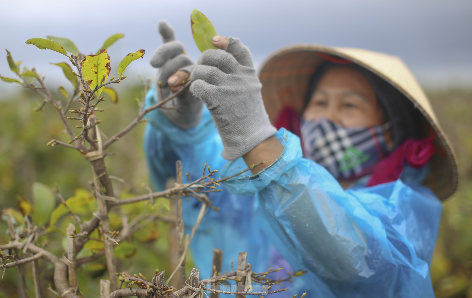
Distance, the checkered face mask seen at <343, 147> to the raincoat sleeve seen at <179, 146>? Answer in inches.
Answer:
13.0in
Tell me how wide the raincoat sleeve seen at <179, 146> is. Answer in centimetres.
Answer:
18.3cm
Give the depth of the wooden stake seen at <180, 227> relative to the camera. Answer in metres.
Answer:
0.506m
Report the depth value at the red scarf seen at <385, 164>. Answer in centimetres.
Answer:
67.8cm
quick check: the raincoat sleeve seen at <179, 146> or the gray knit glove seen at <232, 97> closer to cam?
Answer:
the gray knit glove
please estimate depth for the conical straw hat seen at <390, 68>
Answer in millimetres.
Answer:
664mm
